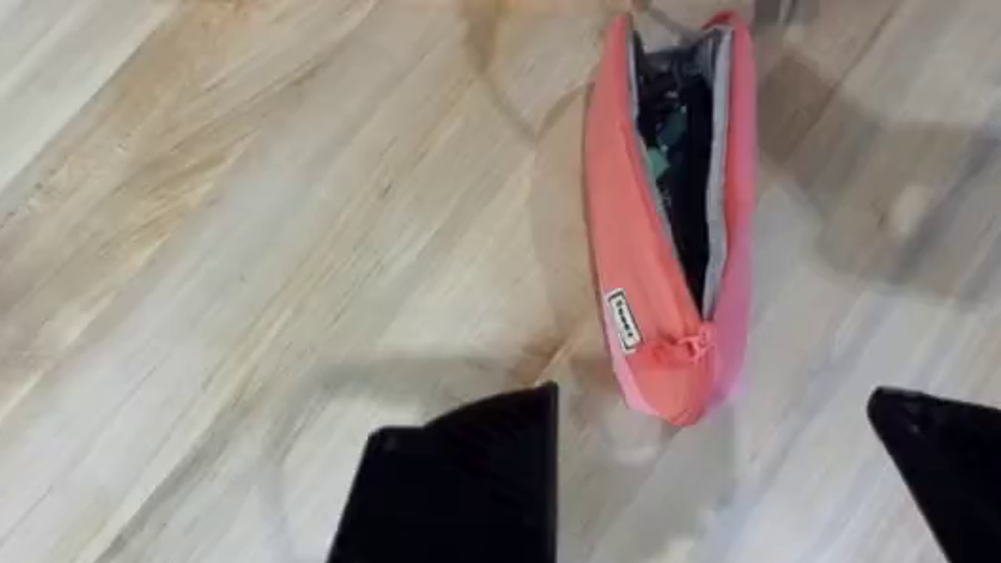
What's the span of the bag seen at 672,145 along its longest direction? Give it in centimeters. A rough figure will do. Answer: around 22 centimeters
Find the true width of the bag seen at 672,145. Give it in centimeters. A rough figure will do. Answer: I'd say 9 centimeters.
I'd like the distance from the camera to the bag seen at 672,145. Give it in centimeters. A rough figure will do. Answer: 42 centimeters or so.
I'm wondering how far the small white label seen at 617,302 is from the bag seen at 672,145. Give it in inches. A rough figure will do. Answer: ~4 inches
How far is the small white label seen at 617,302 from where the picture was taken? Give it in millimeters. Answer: I'd estimate 397 millimeters.
